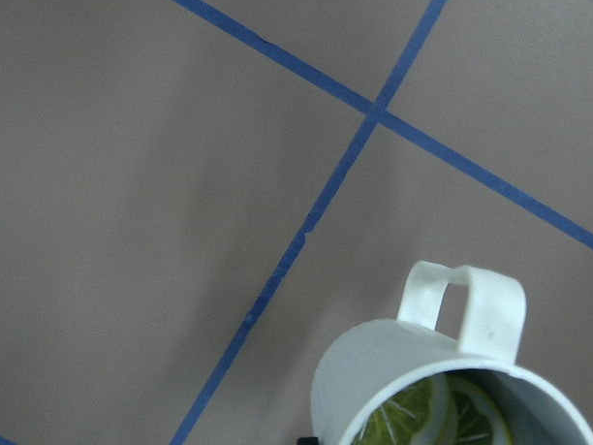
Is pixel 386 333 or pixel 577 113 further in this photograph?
pixel 577 113

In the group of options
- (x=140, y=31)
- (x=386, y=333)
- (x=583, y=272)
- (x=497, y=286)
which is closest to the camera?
(x=497, y=286)

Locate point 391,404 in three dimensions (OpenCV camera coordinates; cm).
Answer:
(3.4, 6.5, 16.1)

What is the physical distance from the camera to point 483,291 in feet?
0.519

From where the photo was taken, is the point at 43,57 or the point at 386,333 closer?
the point at 386,333

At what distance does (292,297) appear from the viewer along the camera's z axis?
35.1 cm

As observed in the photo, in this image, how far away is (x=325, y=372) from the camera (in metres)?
0.189

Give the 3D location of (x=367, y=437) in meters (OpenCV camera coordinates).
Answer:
(0.024, 0.074, 0.154)

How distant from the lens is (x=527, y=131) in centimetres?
32.4

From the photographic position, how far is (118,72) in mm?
322

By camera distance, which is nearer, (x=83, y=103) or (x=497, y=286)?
(x=497, y=286)

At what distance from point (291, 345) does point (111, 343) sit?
0.474ft

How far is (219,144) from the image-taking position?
33.0cm

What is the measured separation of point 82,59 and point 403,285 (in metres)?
0.289

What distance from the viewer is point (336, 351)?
199mm

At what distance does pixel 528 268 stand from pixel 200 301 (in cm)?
25.4

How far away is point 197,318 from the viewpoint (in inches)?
14.03

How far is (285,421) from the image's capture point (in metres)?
0.372

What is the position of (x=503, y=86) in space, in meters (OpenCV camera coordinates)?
(0.146, -0.096, 0.319)

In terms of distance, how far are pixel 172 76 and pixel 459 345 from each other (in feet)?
0.873

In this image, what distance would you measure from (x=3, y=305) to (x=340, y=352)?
30.2 centimetres

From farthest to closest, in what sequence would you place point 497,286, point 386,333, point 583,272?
point 583,272 → point 386,333 → point 497,286

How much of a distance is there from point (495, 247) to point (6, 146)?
14.74 inches
